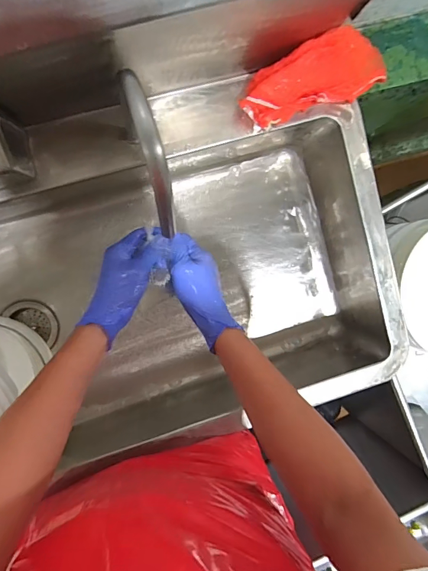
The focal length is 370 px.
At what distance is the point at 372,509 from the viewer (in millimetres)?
359

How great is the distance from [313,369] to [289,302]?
0.488 feet

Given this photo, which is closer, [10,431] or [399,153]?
[10,431]

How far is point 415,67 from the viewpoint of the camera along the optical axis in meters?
0.805

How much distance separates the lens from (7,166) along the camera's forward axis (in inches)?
17.62

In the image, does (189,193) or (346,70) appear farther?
(189,193)

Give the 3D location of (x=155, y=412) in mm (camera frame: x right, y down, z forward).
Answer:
(-125, 270, 795)

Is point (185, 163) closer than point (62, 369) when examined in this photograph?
No

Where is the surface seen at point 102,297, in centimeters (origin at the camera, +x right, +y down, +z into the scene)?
(-14.4, 1.6, 48.1)

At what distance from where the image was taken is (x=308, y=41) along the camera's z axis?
508mm

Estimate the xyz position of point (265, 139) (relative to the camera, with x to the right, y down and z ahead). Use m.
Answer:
(0.108, -0.303, 0.778)

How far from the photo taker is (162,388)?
2.616ft

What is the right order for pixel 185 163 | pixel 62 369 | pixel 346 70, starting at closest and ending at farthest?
pixel 62 369, pixel 346 70, pixel 185 163

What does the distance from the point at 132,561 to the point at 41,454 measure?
146 mm

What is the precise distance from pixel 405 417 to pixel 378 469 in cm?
56.7

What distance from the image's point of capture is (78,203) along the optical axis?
0.732m

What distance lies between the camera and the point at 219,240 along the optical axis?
2.574 feet

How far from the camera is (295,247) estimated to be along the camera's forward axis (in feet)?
2.674

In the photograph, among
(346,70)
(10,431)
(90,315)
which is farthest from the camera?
(346,70)

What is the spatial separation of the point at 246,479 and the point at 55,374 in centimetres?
28.3

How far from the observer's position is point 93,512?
1.141ft

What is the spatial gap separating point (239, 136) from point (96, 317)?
1.147 feet

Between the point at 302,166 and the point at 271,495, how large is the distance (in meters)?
0.610
